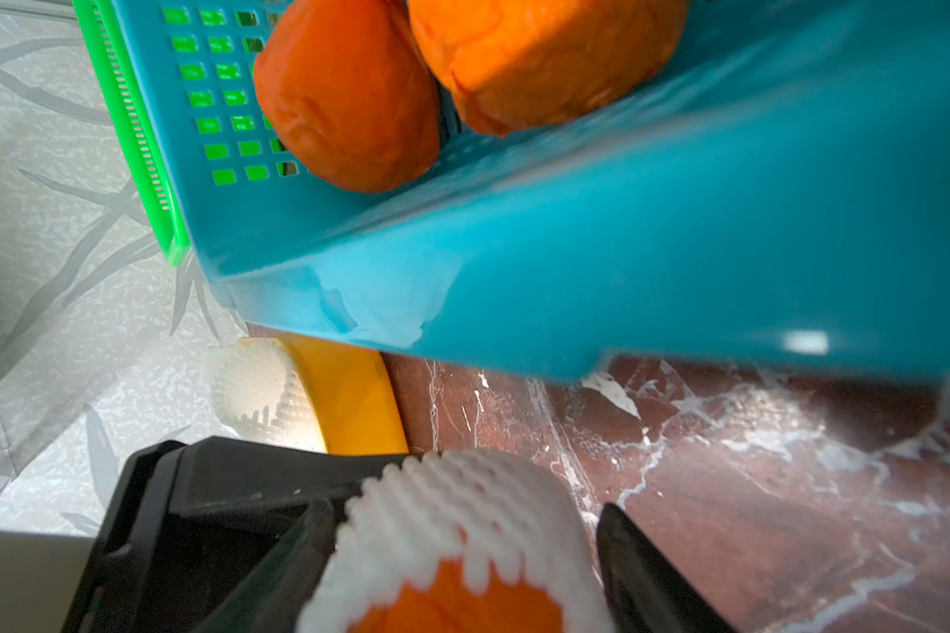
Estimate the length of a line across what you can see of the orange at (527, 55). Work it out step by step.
Real size ≈ 5.7 cm
Edges: (423, 55), (671, 55)
Size in pixels = 671 - 423 = 248 px
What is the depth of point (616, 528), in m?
0.08
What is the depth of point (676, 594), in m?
0.07
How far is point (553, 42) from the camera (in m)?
0.07
